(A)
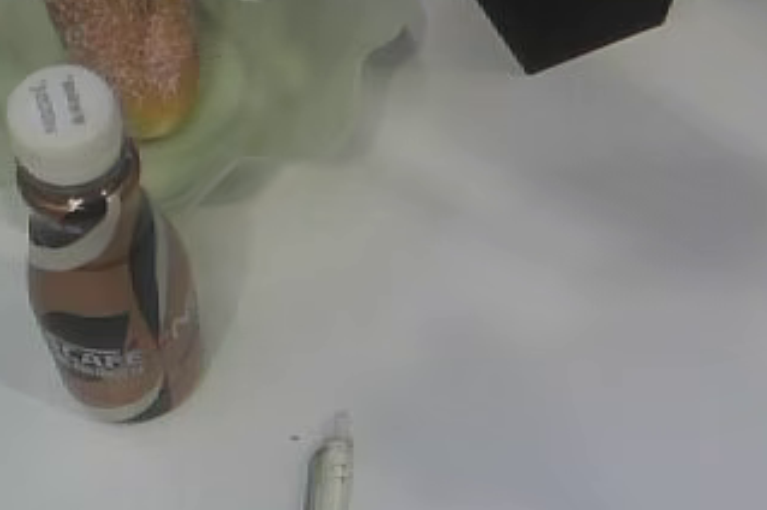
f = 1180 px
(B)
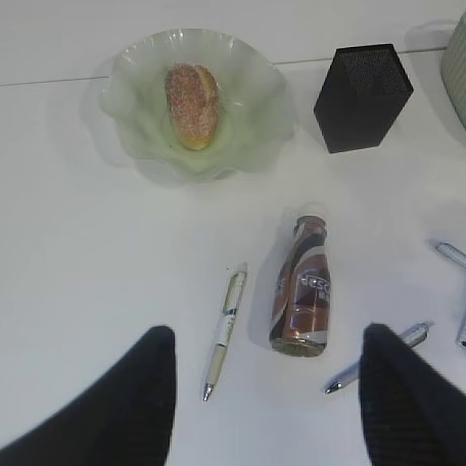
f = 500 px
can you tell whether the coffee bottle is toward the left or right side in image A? Left
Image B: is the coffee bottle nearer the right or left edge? Right
